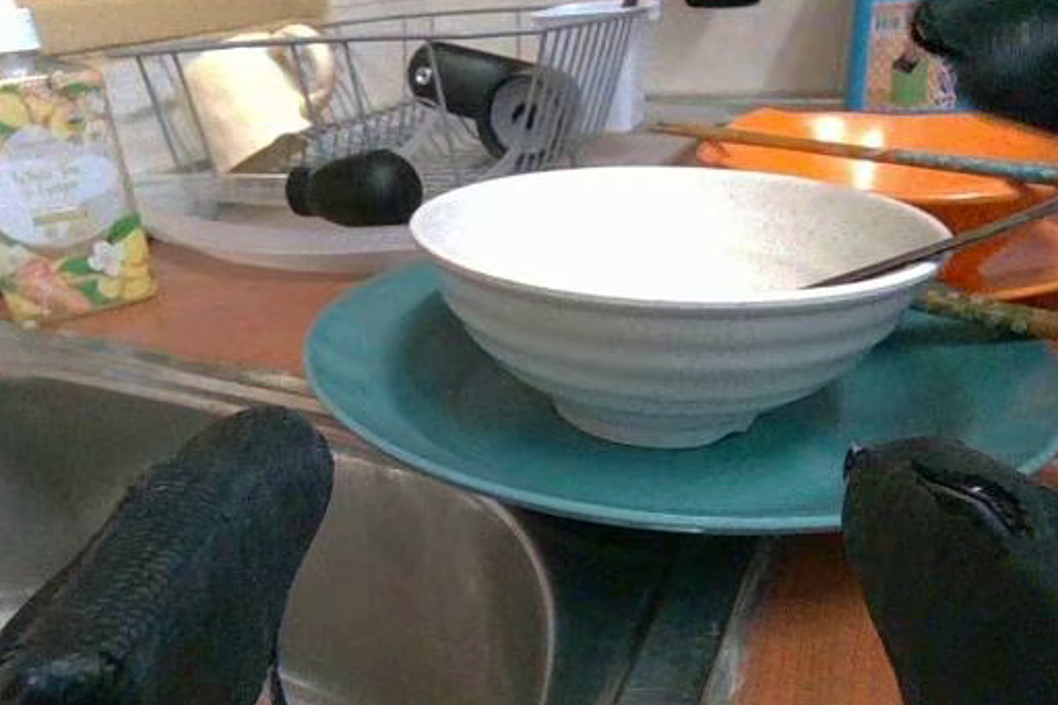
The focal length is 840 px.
1. What's the bowl near (546, 288)'s width?
a. 5.3 cm b. 11.7 cm
b.
2. how far between the plate near (395, 364) and the bowl near (546, 288)
a. 13.9 cm b. 9.2 cm c. 6.1 cm
b.
